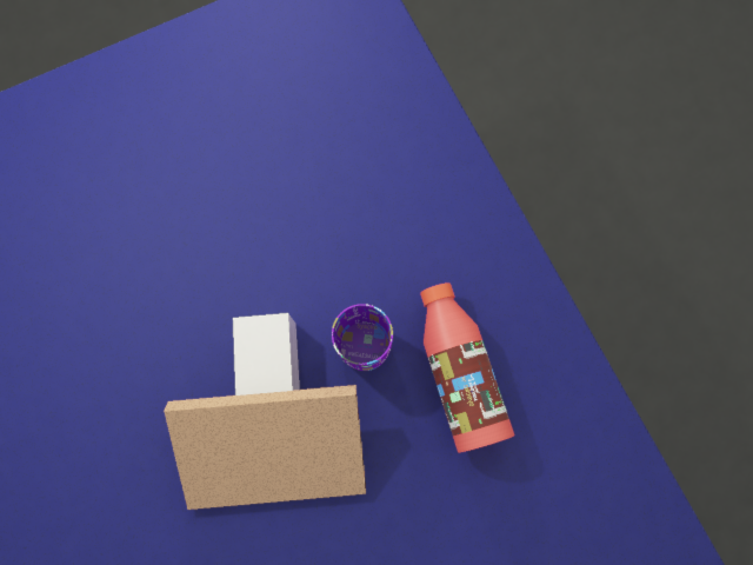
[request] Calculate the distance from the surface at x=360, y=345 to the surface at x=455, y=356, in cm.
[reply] 9.9 cm.
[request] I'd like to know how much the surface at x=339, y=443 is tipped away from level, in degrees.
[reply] 36°.
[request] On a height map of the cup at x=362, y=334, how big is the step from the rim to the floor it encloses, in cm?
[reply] 7.0 cm.
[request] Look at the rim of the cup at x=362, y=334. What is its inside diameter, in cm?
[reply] 5.0 cm.
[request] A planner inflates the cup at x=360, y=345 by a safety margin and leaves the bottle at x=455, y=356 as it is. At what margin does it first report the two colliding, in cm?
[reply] 3.0 cm.
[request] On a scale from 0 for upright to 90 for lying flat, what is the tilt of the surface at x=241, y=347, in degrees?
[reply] 90°.
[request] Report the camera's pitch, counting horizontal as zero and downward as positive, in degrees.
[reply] 76°.
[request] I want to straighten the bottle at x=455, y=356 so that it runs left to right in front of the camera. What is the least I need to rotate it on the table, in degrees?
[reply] 73°.
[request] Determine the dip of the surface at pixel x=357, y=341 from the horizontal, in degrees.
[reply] 0°.
